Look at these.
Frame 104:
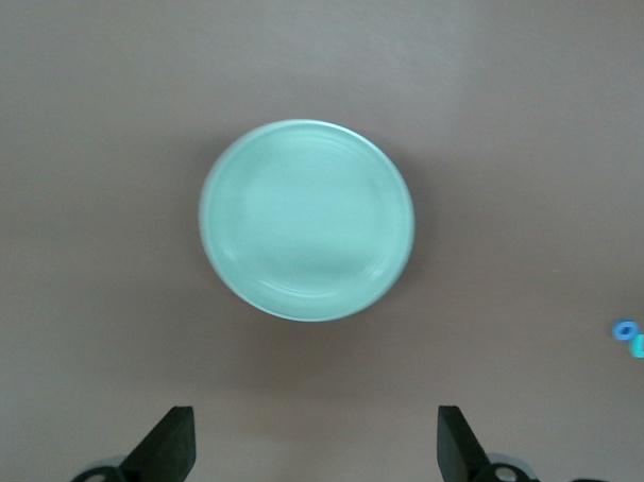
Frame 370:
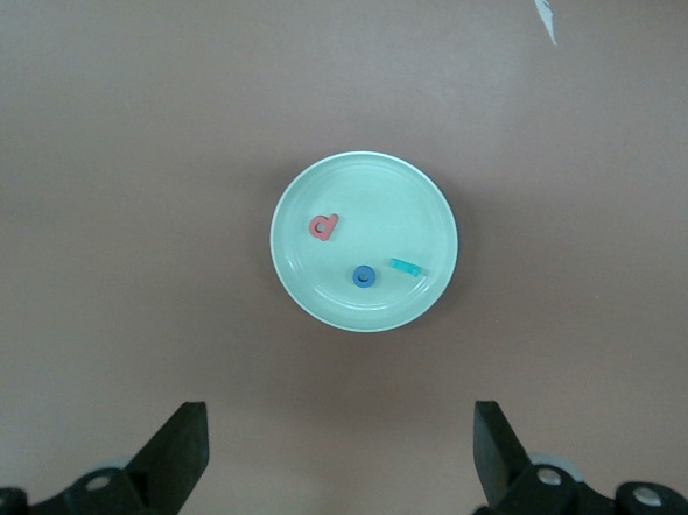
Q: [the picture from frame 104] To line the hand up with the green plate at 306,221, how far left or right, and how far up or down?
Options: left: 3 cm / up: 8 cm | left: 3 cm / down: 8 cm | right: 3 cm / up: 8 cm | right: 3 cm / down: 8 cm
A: left: 3 cm / up: 8 cm
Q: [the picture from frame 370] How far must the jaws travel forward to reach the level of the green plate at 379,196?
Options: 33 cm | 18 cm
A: 33 cm
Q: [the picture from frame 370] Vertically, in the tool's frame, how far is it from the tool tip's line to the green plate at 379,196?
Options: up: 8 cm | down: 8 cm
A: up: 8 cm
